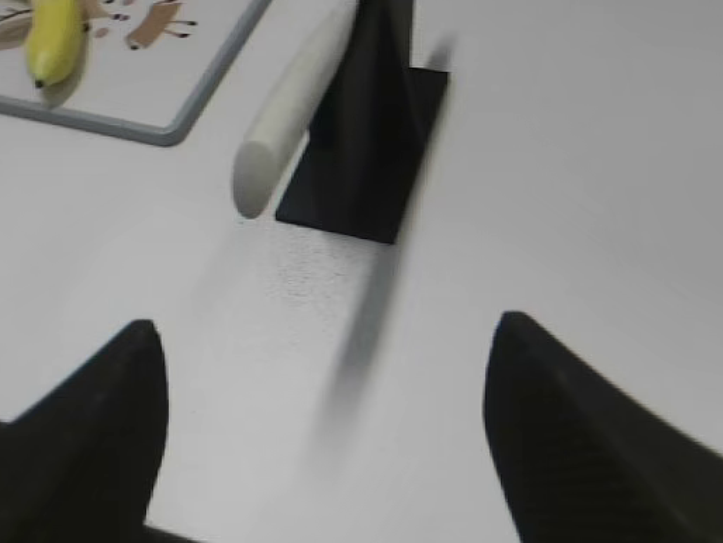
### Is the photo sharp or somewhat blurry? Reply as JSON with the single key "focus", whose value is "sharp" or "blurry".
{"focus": "blurry"}

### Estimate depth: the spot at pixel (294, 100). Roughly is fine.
Approx. 28 centimeters.

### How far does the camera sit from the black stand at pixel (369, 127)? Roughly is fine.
Approx. 41 centimeters.

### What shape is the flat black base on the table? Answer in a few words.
A flat rectangle

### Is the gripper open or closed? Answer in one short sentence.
The gripper is open.

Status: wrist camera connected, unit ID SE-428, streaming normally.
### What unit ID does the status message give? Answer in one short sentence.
The unit ID is SE-428.

